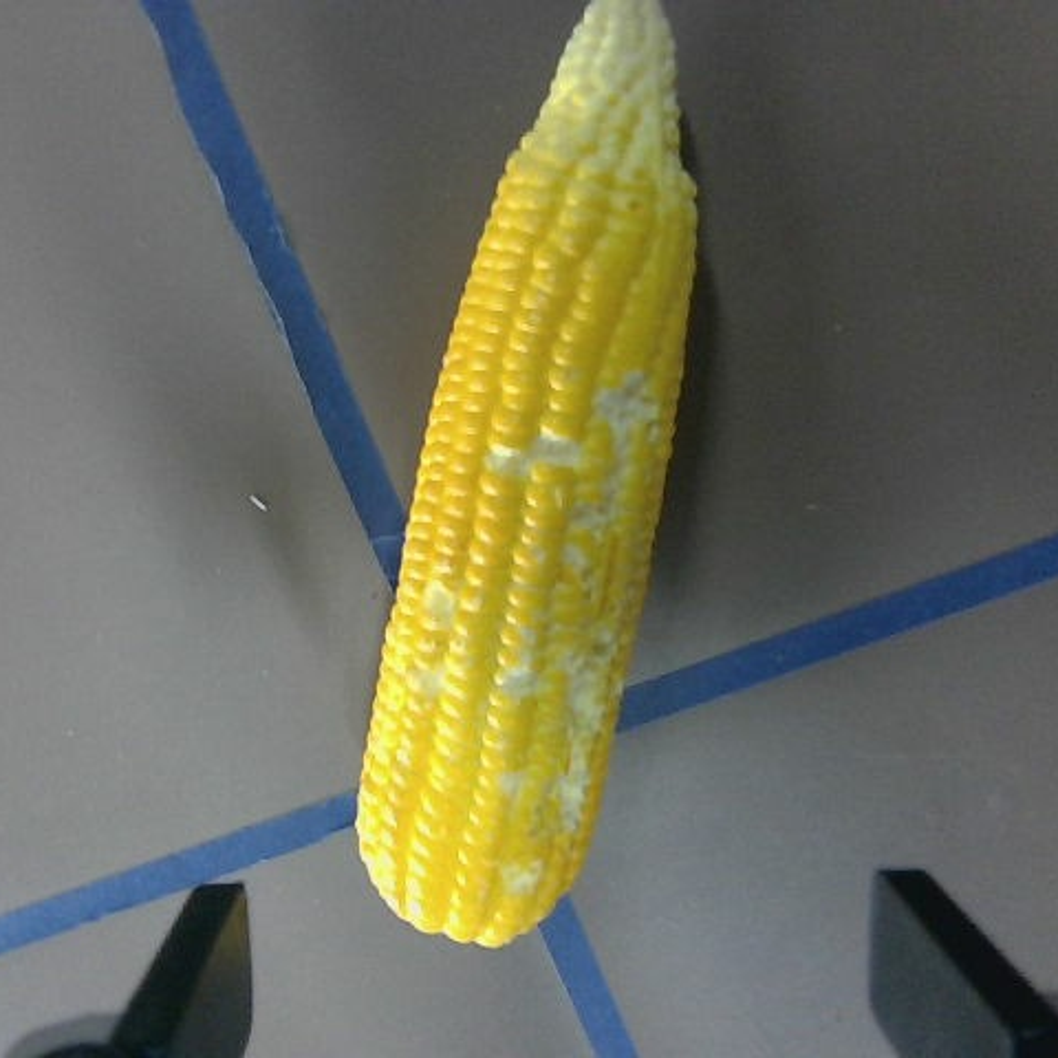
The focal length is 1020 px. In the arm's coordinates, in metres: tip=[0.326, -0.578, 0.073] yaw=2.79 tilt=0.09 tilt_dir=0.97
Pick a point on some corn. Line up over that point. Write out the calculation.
Corn: at (534, 530)
Where the gripper would land: (543, 789)
Error right in the image ≈ -0.001 m
Error up in the image ≈ 0.052 m
Image right, in the arm's axes = (cos(yaw), sin(yaw)) = (cos(2.79), sin(2.79)) = (-0.939, 0.344)
Image up, in the arm's axes = (-sin(yaw), cos(yaw)) = (-0.344, -0.939)
Move = error right × image right + error up × image up = -0.001 × (-0.939, 0.344) + 0.052 × (-0.344, -0.939) = (-0.017, -0.049) m
New position = tip + move = (0.326, -0.578) + (-0.017, -0.049) = (0.309, -0.627) m
Distance to move = √((-0.017)² + (-0.049)²) = 0.052 m
Lined up before the move (within 0.02 m)? 0.052 ≥ 0.02, so no
